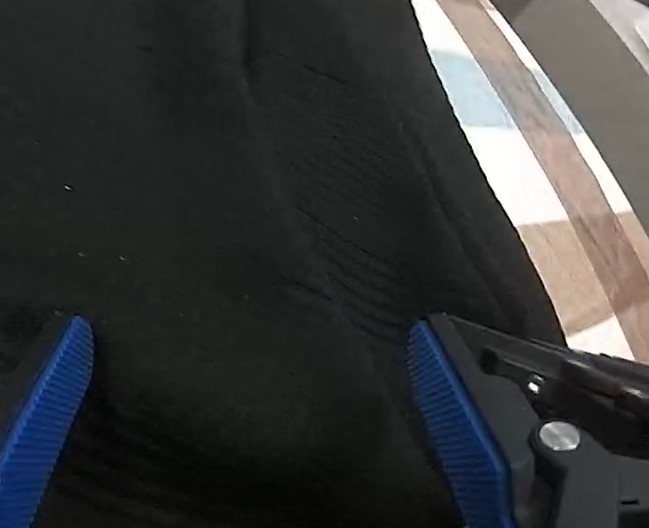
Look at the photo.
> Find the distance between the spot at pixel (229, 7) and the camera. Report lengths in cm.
Depth: 21.8 cm.
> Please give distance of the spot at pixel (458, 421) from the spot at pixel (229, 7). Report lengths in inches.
approx 7.5 in
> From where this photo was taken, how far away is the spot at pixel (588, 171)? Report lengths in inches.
14.7 in, roughly.
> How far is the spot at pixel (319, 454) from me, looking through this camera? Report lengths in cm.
Estimated at 15.3 cm.
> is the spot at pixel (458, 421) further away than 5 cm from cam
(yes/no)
yes
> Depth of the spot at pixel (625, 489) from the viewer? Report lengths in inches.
The camera is 3.0 in from the spot at pixel (625, 489).
